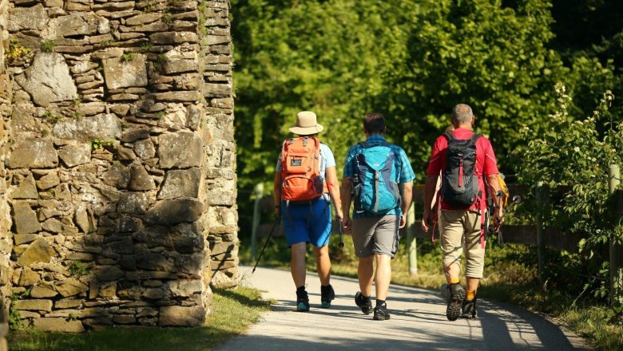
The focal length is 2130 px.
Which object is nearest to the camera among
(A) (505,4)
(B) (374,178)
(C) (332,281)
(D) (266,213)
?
(B) (374,178)

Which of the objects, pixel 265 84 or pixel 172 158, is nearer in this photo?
pixel 172 158

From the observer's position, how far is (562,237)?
2064 centimetres

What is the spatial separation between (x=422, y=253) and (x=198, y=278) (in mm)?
16575

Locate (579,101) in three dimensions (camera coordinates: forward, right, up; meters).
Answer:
(35.62, 4.48, 1.23)

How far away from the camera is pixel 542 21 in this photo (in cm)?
3612

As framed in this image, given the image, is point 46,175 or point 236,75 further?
point 236,75

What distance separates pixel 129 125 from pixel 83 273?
1245 millimetres

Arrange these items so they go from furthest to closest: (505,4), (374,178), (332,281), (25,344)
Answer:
(505,4) > (332,281) > (374,178) > (25,344)

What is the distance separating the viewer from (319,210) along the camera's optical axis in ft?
64.5

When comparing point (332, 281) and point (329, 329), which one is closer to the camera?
point (329, 329)

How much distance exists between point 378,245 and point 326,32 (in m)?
29.7

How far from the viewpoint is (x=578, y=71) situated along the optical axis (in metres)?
35.7

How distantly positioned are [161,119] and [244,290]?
6042 millimetres

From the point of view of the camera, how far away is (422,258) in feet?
107

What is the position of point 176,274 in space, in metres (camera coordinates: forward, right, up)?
(16.95, -1.08, -0.79)

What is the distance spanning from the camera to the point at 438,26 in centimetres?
3469

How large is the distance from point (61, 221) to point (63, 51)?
4.50 feet

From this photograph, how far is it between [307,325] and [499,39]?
56.3 feet

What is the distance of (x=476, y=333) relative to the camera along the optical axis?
1748 centimetres

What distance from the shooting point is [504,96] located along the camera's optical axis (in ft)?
112

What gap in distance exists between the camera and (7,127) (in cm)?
1686

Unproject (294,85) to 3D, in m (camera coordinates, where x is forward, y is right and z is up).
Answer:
(46.97, -0.38, 1.98)
